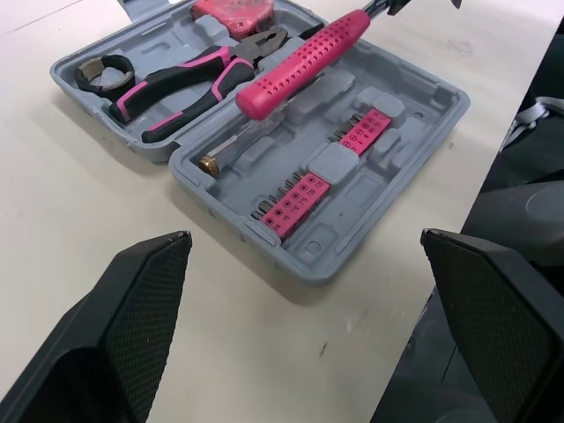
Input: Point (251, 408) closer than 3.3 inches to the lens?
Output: No
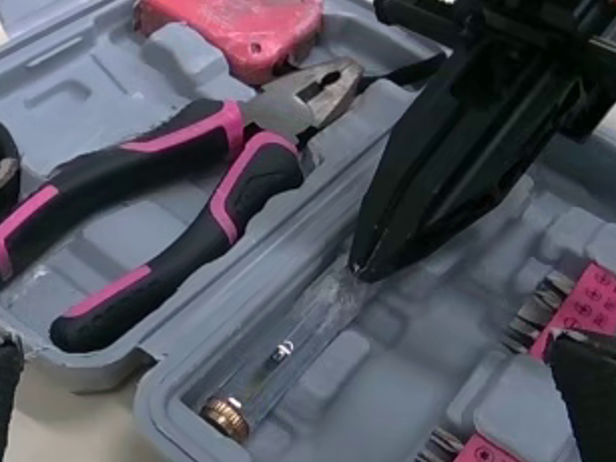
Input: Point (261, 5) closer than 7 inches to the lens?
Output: No
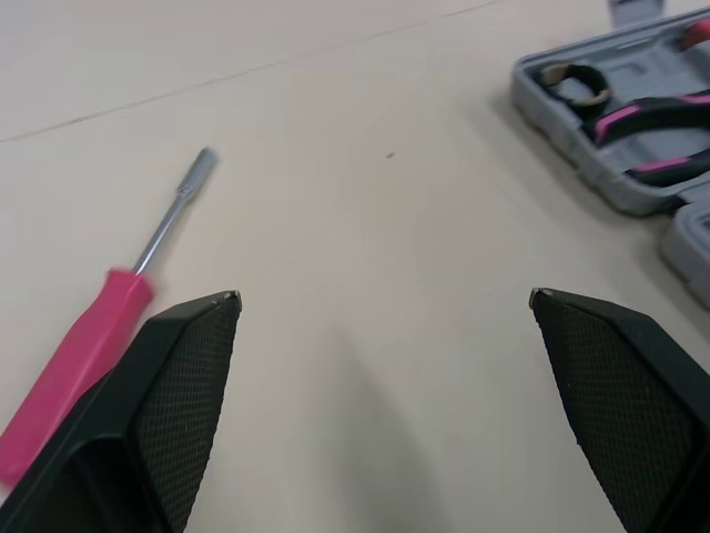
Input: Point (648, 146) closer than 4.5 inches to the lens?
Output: No
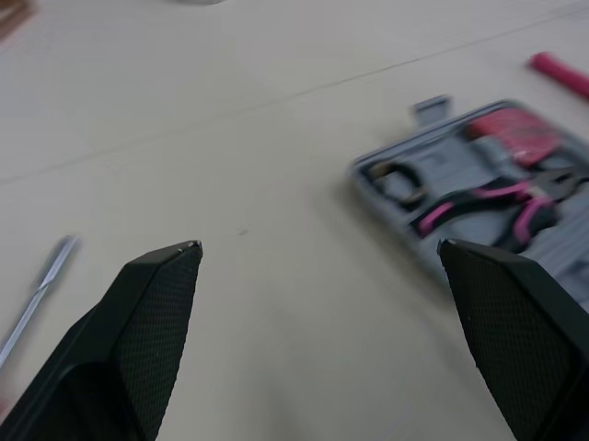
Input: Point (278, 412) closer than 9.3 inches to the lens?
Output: Yes
